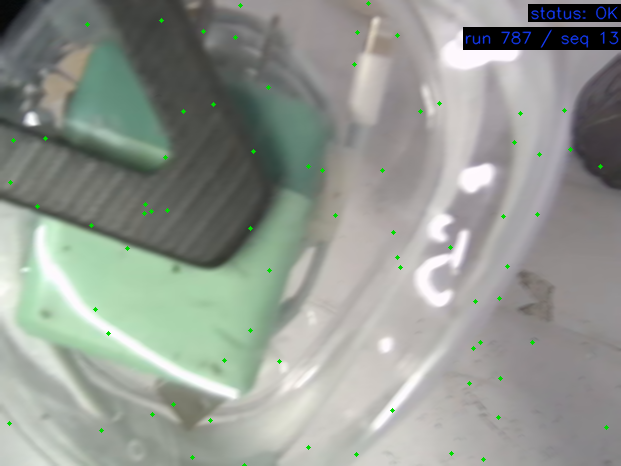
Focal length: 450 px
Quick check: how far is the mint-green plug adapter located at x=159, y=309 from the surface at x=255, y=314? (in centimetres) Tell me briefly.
Around 1.5 centimeters.
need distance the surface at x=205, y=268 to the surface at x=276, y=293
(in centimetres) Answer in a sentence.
The distance is about 1.2 centimeters.
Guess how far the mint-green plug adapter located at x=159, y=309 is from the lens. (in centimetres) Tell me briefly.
Estimated at 6.8 centimeters.
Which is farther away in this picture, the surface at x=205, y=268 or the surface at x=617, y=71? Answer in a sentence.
My answer is the surface at x=617, y=71.
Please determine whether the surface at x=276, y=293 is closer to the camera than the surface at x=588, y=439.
yes
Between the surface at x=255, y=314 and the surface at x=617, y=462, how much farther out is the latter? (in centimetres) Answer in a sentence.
Depth difference is 21.4 centimeters.
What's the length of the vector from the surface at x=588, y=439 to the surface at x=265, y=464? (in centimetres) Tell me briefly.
Just about 28.0 centimeters.
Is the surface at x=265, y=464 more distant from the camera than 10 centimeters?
no
